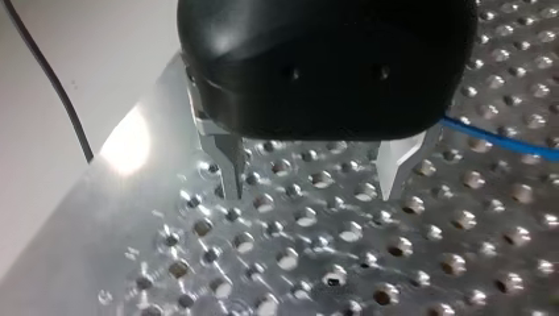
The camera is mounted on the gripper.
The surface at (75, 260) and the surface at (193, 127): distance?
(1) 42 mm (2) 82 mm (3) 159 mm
2
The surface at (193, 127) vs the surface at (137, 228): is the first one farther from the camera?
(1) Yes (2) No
1
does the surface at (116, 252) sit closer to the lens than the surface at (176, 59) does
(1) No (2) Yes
2
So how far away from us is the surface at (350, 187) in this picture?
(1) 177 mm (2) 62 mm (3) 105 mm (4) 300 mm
1
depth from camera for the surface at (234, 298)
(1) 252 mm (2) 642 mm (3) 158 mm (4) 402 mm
3
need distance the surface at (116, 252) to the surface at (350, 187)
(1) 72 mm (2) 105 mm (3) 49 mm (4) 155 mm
2
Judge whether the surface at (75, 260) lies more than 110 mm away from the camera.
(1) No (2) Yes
2
